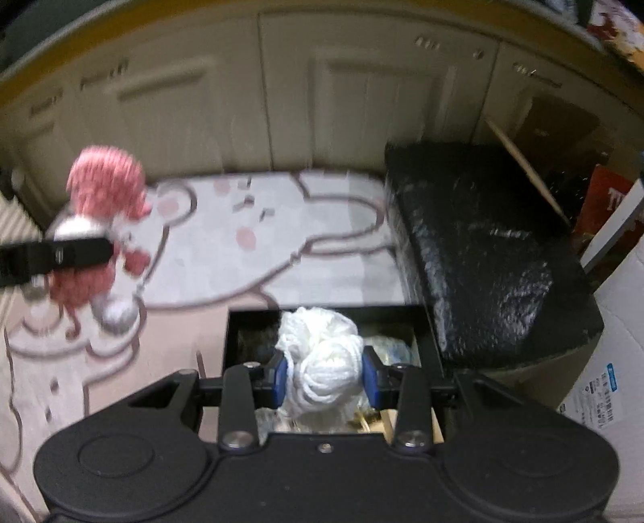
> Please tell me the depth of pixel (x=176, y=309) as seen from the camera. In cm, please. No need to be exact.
about 34 cm
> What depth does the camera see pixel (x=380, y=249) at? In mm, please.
about 405 mm
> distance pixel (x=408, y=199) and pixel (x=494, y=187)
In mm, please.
about 138 mm
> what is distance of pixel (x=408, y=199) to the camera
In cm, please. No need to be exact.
about 36 cm
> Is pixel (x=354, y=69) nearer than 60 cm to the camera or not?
yes
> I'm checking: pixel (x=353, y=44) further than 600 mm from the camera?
no
